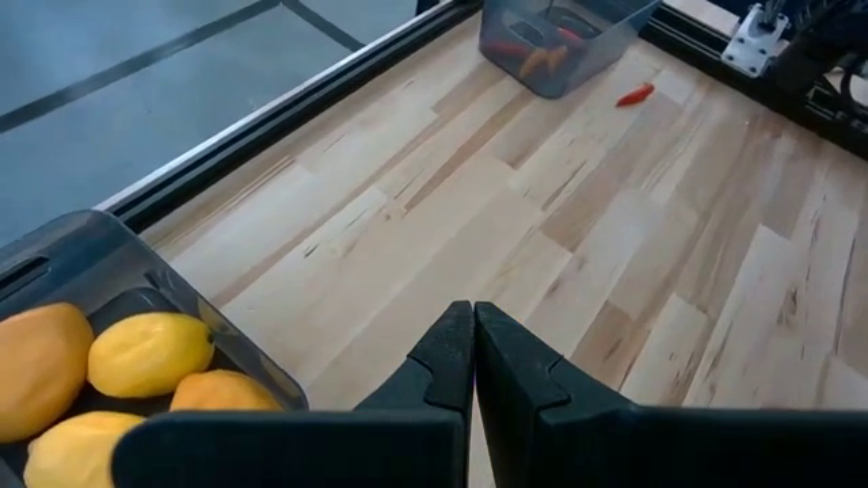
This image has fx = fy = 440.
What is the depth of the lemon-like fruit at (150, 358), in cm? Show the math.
True size: about 4.9 cm
Edge pixels: (145, 313), (155, 395)
Size in the image = sqrt((155 - 145)^2 + (395 - 313)^2) = 83 px
Depth = focal length * true size / size in the image = 440 * 4.9 / 83 = 26.0 cm
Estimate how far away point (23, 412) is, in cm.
23.5
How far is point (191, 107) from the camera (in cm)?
157.6
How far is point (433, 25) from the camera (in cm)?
51.7
